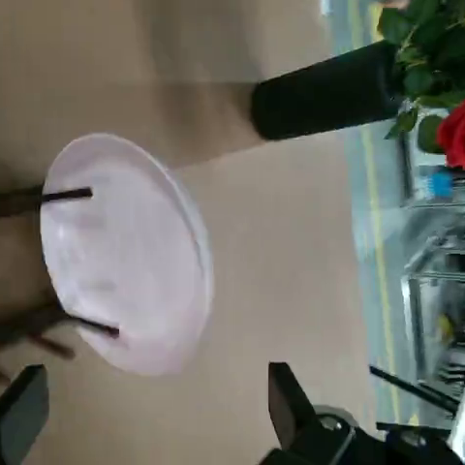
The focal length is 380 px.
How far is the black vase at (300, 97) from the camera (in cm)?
50.9
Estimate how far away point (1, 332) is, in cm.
31.4
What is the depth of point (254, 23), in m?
0.575
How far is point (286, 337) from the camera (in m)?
0.643
